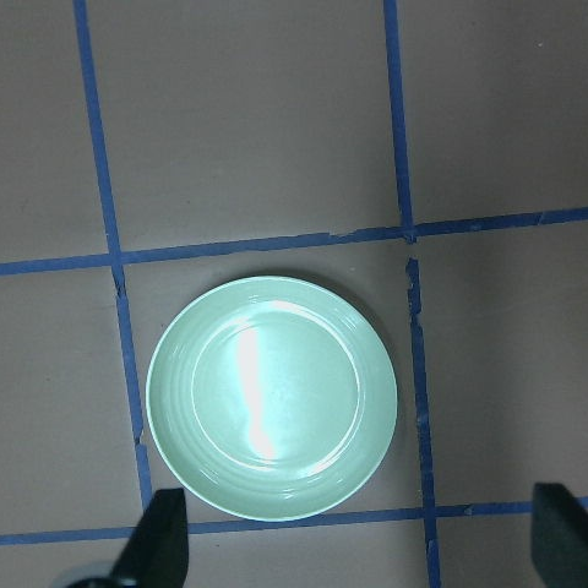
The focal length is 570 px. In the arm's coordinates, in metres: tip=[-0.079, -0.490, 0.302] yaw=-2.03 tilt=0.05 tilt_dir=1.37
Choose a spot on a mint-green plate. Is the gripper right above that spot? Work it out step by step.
Mint-green plate: pixel (271, 398)
Where the gripper would land: (343, 321)
Offset right in the picture ≈ -0.062 m
Offset up in the picture ≈ -0.067 m
Picture right, in the arm's axes = (cos(yaw), sin(yaw)) = (cos(-2.03), sin(-2.03)) = (-0.443, -0.896)
Picture up, in the arm's axes = (-sin(yaw), cos(yaw)) = (0.896, -0.443)
Move = offset right × picture right + offset up × picture up = -0.062 × (-0.443, -0.896) + (-0.067) × (0.896, -0.443) = (-0.033, 0.085) m
Goal = tip + move = (-0.079, -0.490) + (-0.033, 0.085) = (-0.112, -0.405) m
Distance to move = √((-0.033)² + 0.085²) = 0.091 m
Lined up (within 0.02 m)? 0.091 ≥ 0.02, so no
